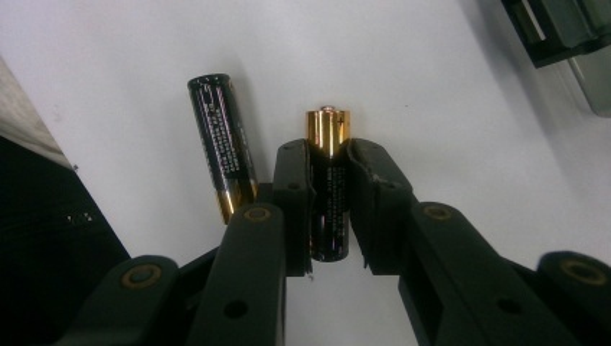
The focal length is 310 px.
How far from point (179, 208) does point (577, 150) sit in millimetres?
140

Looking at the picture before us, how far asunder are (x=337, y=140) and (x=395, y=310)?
72 mm

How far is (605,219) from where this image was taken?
0.340 feet

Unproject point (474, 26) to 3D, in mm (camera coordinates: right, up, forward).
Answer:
(54, 46, 98)

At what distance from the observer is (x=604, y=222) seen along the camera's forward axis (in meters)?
0.104

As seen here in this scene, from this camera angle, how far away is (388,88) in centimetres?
10.4

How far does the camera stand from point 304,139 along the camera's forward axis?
10.5 cm

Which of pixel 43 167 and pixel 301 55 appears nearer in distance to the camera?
pixel 301 55

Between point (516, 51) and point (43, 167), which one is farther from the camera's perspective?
point (43, 167)

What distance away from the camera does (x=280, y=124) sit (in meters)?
0.111

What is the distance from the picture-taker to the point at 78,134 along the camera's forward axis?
0.120 metres

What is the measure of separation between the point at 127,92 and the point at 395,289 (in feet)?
0.406

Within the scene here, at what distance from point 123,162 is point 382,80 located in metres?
0.101

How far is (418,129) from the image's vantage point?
0.346ft

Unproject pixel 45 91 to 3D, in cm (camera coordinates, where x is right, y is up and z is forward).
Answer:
(-9.9, 3.1, 11.9)

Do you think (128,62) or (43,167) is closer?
(128,62)

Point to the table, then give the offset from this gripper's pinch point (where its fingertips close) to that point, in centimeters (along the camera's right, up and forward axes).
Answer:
[143,124], offset (-6.9, 2.5, 0.4)

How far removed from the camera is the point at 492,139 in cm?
10.3
